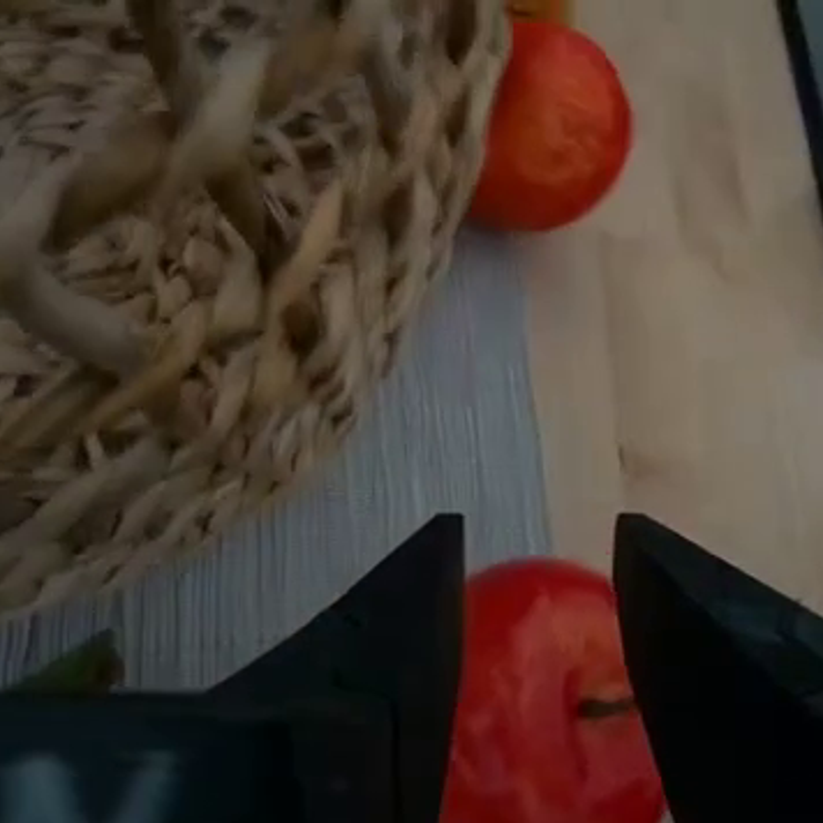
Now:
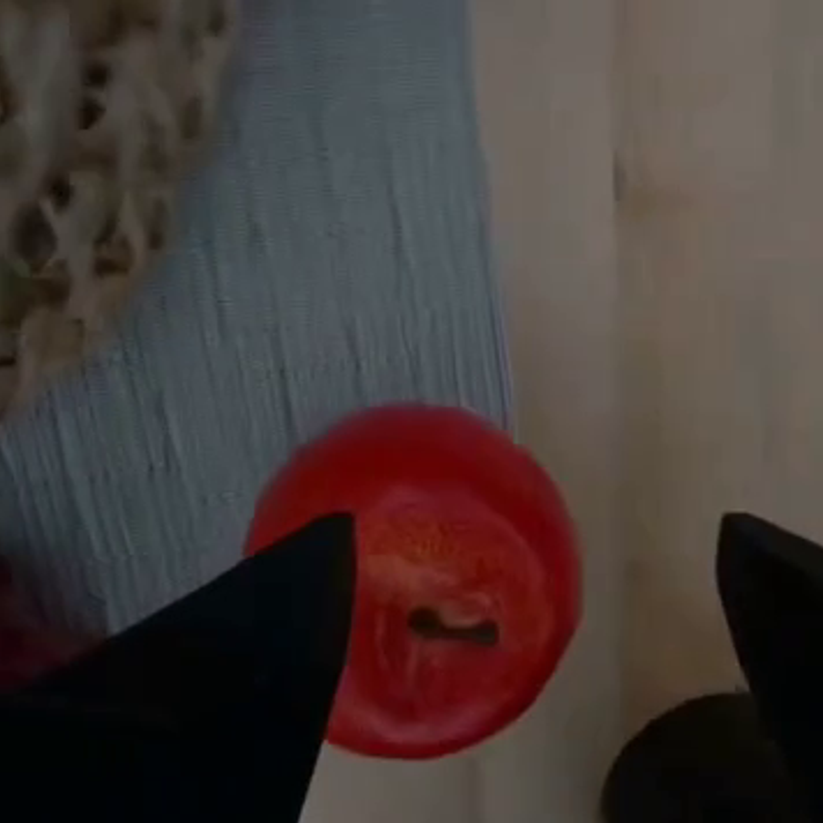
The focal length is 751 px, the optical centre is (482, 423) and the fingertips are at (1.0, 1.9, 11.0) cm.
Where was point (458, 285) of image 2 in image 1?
[524, 510]
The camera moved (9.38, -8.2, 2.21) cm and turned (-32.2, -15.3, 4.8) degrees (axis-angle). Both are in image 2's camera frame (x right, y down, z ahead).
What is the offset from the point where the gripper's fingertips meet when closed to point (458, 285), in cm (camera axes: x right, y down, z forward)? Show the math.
Match in image 1: (524, 510)
Lens distortion: small
With the camera's turn undone = (524, 510) rotated by (32.2, 15.3, -4.8) degrees = (743, 38)
Shift in x = 743 - 458 = 285 px
Pixels from centre = 743 - 482 = 261 px
Depth = (focal length * move right - pixels from centre * move ahead) / shift = (751 * 9.38 - 261 * 2.21) / 285 = (7044.38 - 576.81) / 285 = 6467.57 / 285 = 22.7 cm
Right of the camera = (x - centre x) * depth / focal length = (458 - 482) * 22.7 / 751 = -0.7 cm
Down from the camera = (y - centre y) * depth / focal length = (285 - 423) * 22.7 / 751 = -4.2 cm
Offset = (right, down, depth) - fingertips = (-0.7, -4.2, 22.7) - (1.0, 1.9, 11.0) = (-1.7, -6.1, 11.7) cm
If I closed now, would that point be between the fingertips? no
